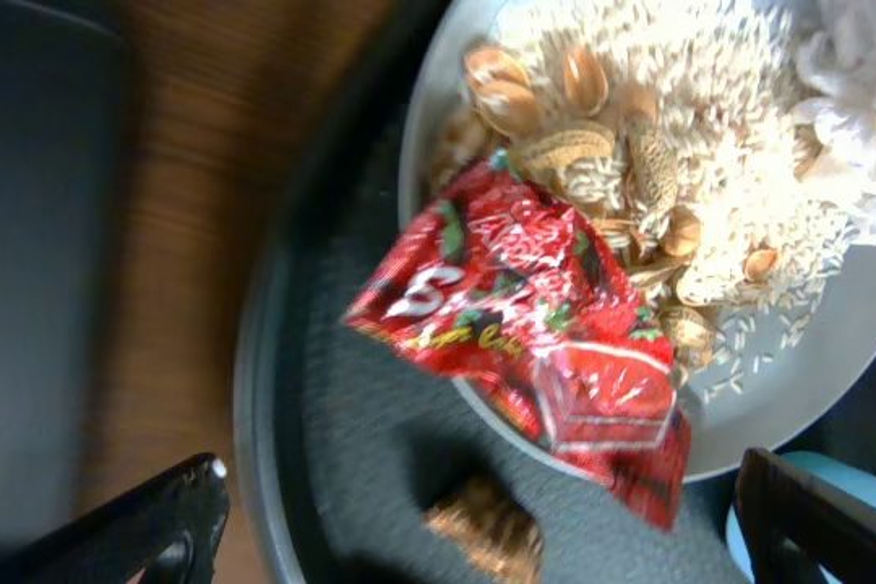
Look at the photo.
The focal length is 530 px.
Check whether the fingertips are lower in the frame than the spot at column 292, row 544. No.
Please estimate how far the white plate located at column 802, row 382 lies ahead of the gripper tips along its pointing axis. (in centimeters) 9.0 centimeters in the pointing direction.
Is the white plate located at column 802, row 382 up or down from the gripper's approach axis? It's down in the gripper's frame.
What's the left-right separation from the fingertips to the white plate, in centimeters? Estimate: 11.9 centimeters to the right.
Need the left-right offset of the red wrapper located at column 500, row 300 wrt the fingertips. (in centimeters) Estimate: 0.5 centimeters to the right.
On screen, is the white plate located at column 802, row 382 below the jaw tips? No.
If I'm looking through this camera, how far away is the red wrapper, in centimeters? I'd estimate 13.5 centimeters.
